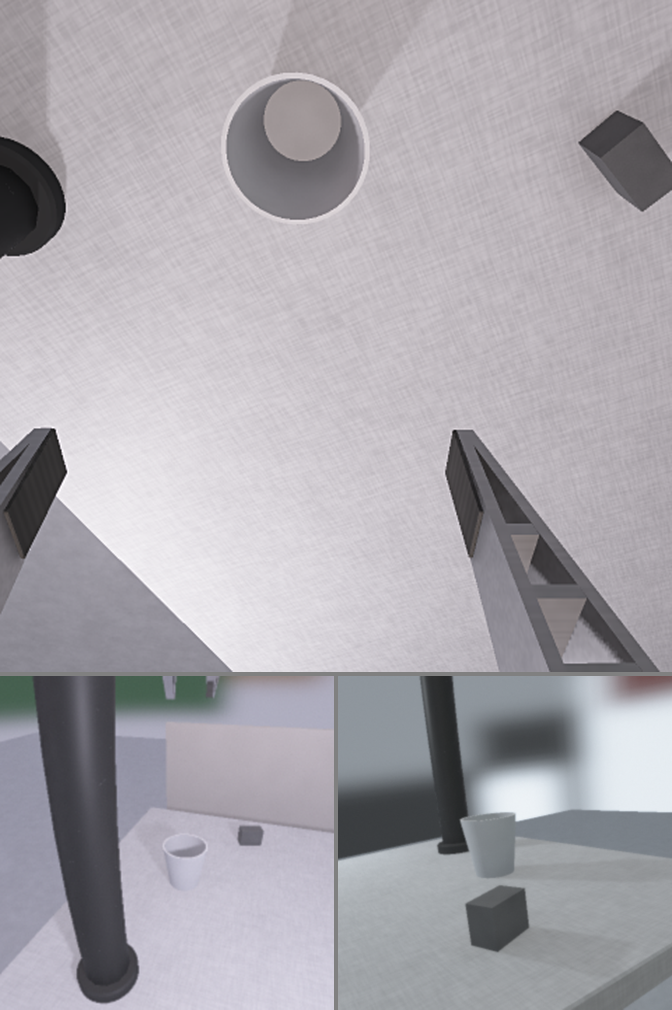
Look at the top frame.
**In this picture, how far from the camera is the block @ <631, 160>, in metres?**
about 0.393 metres

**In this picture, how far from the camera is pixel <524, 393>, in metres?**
about 0.550 metres

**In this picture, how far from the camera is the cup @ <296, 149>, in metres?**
about 0.425 metres

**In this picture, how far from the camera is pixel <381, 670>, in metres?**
about 0.805 metres

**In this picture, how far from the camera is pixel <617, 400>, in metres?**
about 0.555 metres

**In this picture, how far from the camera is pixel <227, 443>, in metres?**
about 0.583 metres

